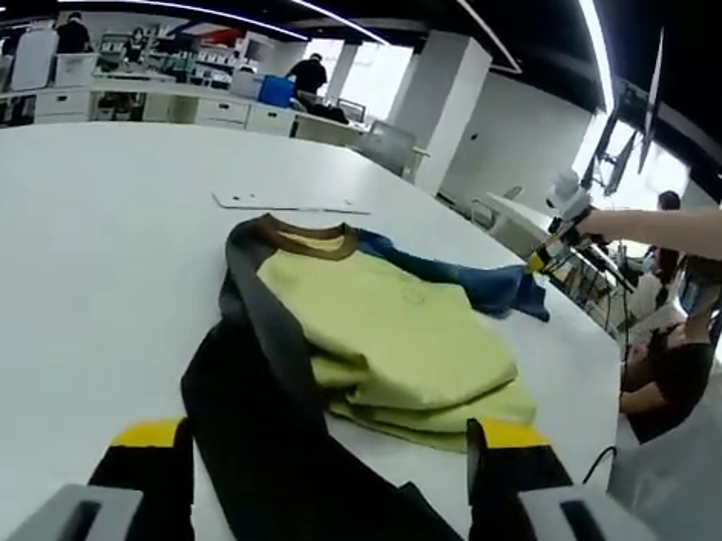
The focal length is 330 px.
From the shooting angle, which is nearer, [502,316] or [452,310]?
[452,310]

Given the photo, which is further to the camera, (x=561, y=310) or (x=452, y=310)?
(x=561, y=310)

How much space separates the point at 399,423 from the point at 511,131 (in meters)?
5.417

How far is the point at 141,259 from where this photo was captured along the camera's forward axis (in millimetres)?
253

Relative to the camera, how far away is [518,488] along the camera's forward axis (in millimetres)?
64

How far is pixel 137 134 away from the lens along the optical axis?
1.915ft

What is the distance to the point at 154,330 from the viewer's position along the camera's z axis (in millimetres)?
198

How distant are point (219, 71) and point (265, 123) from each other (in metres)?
4.180

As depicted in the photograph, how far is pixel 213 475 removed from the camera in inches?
5.14

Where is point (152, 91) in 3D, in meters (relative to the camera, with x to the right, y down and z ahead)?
(-1.337, -1.229, 1.573)

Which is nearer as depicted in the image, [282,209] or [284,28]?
[282,209]

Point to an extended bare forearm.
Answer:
(656,227)

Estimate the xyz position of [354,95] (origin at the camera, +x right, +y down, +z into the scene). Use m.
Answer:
(-0.044, -3.405, 5.657)

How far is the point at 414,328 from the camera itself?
0.995ft

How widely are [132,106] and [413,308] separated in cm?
474.9

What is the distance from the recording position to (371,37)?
5.198 metres

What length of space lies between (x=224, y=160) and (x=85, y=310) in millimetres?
488

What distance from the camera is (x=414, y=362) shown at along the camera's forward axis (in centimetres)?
23.4
